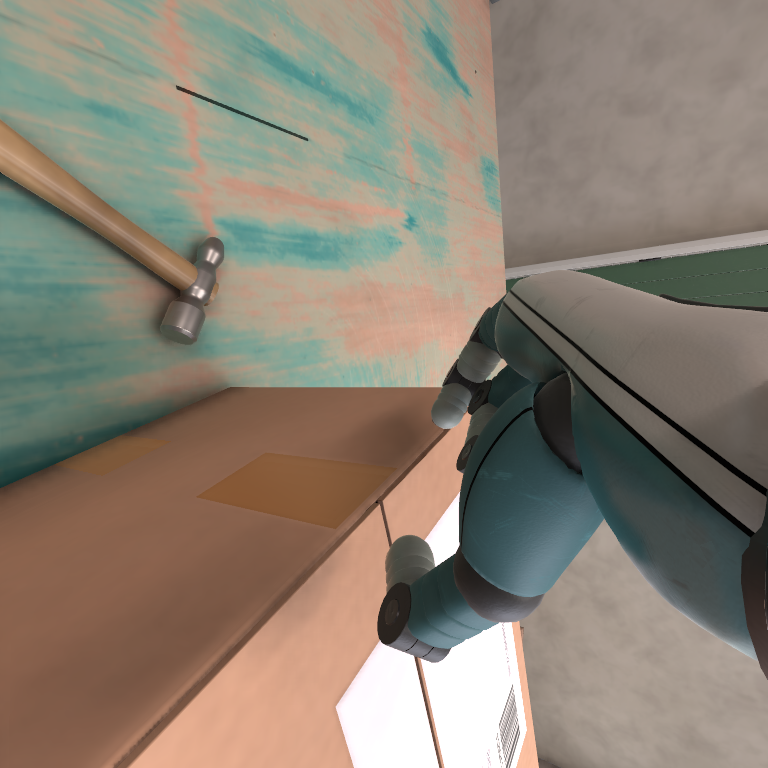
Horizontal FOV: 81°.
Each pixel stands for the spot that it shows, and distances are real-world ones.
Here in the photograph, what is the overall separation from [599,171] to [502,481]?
2.642 metres

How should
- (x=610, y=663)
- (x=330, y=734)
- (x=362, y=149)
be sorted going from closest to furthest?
(x=330, y=734), (x=362, y=149), (x=610, y=663)

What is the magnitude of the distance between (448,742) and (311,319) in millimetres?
419

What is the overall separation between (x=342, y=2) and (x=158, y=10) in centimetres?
30.9

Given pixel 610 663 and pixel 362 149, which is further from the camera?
pixel 610 663

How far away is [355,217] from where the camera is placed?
1.999ft

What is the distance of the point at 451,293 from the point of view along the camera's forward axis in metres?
0.864

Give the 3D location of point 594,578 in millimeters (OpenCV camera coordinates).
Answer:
(1235, 1141, 2620)

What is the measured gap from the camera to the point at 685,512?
5.5 centimetres

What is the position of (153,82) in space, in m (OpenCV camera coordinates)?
(-0.194, -0.254, 0.376)

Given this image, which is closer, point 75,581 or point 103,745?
point 103,745

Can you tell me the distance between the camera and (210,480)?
23.7 centimetres

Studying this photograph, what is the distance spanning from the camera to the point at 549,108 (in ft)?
7.619

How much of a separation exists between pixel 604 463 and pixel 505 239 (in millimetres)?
2711

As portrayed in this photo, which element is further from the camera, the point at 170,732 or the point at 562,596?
the point at 562,596

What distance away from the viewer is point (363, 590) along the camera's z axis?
0.582 feet

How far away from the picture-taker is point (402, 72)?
714 mm

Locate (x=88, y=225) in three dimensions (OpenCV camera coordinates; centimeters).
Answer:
(-21.3, -11.4, 32.2)

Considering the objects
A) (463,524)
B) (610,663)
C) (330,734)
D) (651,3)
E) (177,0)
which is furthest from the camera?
(610,663)

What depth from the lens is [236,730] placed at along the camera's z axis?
0.127 meters

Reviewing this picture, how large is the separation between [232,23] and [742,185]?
92.91 inches

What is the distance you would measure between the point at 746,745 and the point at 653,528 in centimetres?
348.7

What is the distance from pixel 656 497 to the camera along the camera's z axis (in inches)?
2.33
